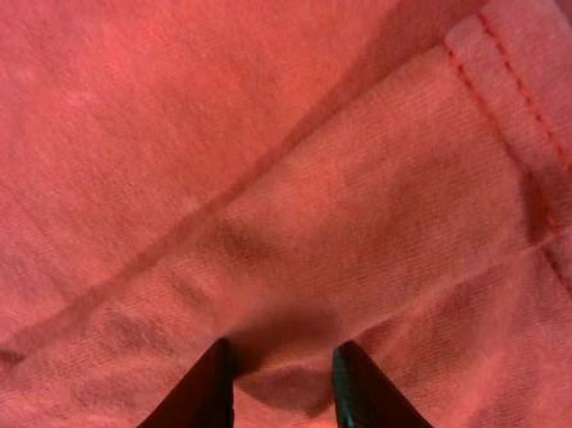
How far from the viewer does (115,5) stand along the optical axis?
3.09 inches

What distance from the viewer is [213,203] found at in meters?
0.09

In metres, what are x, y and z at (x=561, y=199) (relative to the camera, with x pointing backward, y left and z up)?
(-0.074, -0.050, 0.003)

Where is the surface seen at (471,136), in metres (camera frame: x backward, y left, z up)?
(-0.074, -0.033, 0.014)

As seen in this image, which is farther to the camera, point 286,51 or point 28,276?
point 28,276

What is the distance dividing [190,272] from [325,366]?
3.7cm

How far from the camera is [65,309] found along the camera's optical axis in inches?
3.86

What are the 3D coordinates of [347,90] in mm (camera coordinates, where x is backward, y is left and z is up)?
(-76, -11, 23)

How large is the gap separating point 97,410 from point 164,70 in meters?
0.08

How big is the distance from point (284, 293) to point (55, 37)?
0.07 meters

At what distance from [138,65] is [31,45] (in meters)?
0.02

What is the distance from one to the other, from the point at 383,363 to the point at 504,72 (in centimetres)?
6.2

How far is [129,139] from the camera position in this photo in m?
0.09

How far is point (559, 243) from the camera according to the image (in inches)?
3.08

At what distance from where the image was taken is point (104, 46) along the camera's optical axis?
8.1 centimetres

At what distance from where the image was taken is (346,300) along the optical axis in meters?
0.09

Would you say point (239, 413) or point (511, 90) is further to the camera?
point (239, 413)

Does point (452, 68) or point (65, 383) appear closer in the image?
point (452, 68)

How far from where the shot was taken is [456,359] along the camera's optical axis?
0.284 feet

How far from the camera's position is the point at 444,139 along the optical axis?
0.244 feet

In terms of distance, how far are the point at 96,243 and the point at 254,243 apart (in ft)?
0.12
